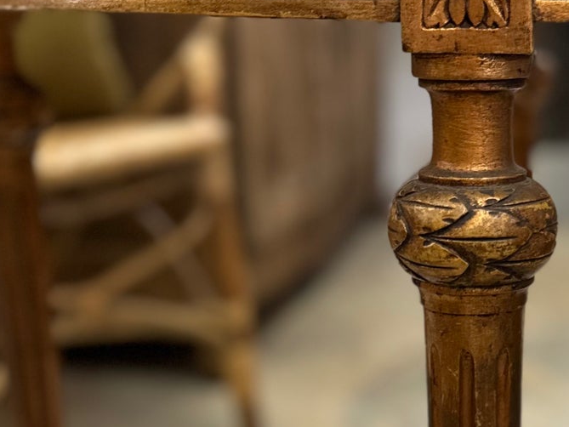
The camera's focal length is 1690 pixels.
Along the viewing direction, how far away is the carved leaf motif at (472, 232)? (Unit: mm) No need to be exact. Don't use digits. Seven hundred eighty-four millimetres.
